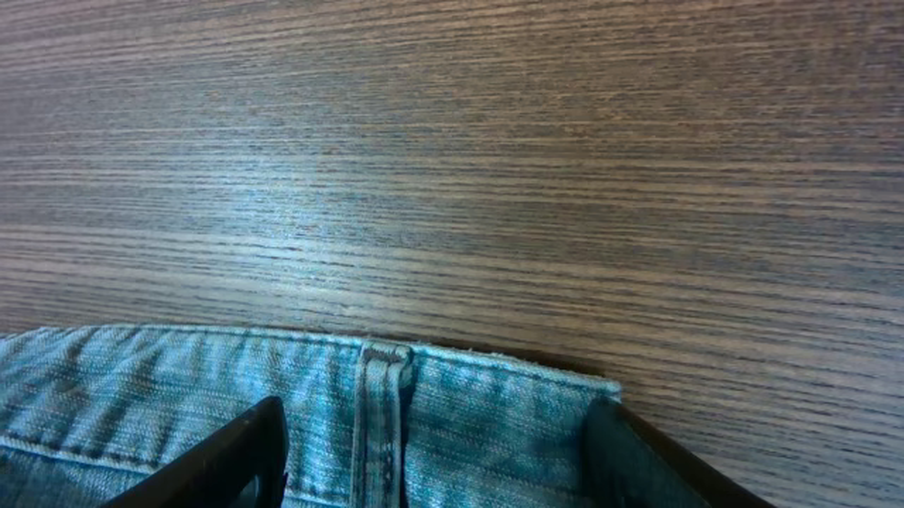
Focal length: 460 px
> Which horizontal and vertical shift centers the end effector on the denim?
0.4 cm to the left; 1.0 cm down
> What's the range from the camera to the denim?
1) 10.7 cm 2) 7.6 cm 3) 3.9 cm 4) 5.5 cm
1) 10.7 cm
